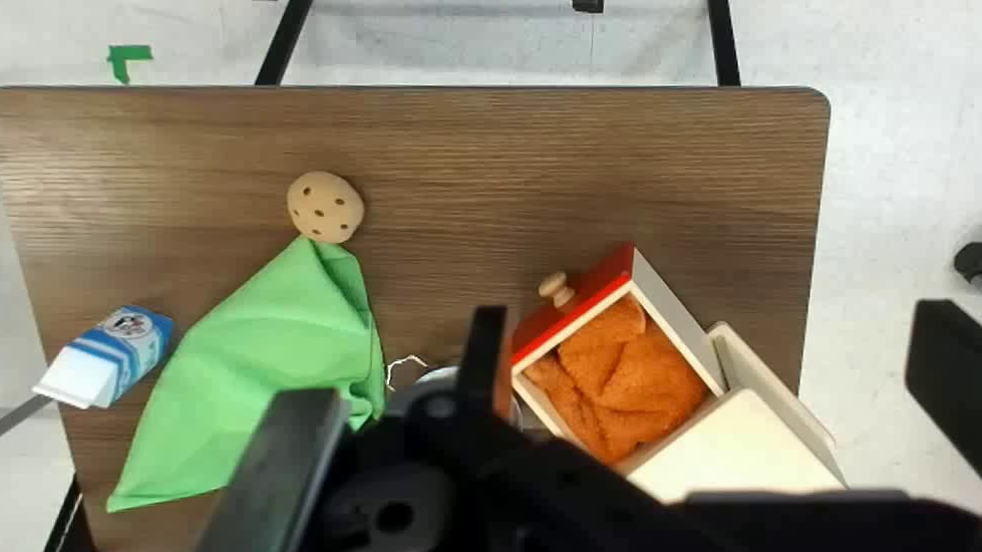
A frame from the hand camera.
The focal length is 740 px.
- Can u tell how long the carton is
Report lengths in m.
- 0.094 m
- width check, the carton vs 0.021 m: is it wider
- Yes
